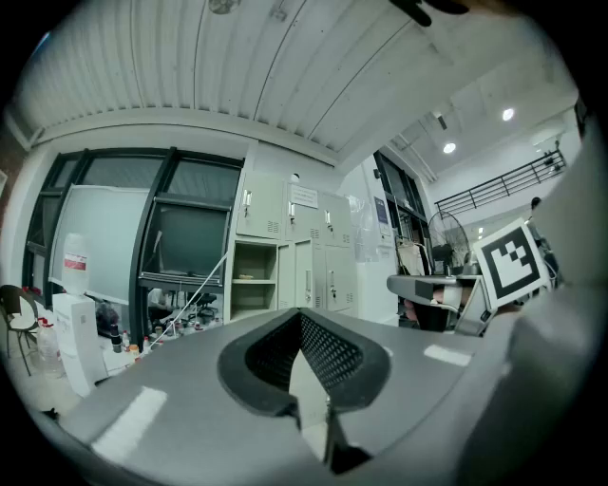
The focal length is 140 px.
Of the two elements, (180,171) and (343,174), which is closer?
(180,171)

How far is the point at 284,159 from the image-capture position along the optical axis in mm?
1598

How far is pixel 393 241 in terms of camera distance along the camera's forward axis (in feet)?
7.276

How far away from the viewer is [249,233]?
763mm

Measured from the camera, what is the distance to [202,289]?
1.143 m

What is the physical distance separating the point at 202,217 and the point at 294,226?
3.679 ft

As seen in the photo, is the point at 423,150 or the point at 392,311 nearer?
the point at 392,311

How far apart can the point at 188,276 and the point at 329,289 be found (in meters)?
1.361

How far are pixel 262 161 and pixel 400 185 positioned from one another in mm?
4818

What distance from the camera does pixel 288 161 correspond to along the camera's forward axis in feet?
5.309

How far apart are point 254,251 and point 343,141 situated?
1.847 meters

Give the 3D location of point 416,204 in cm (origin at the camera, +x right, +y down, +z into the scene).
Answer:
(430.0, -142.2, 449.6)

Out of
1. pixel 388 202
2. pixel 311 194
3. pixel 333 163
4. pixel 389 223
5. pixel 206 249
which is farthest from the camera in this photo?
pixel 388 202

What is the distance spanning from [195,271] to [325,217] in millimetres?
1361

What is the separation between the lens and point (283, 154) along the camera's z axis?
5.290 feet

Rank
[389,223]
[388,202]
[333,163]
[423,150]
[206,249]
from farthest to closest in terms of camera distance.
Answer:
[423,150] → [388,202] → [389,223] → [333,163] → [206,249]

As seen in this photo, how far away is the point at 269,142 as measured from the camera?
5.085 ft

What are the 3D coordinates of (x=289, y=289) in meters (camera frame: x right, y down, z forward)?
(-0.070, 0.250, 0.722)

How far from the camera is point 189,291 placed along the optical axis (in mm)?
1066

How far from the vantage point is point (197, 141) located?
48.56 inches

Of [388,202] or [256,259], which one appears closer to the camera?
[256,259]

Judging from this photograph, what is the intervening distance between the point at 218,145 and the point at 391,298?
2.479m

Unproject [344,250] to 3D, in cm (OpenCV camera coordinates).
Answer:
(31.6, 6.2, 106.4)
